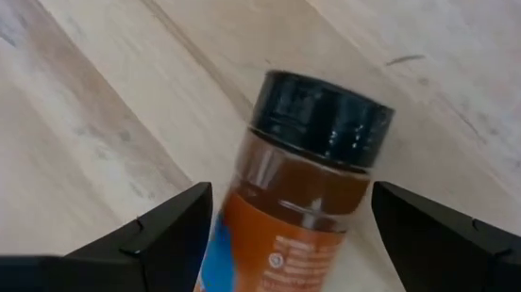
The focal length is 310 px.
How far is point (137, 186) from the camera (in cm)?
14.9
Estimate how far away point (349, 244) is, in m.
0.121
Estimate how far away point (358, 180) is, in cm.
8.7
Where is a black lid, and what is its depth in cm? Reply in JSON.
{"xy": [318, 120], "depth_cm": 8.3}
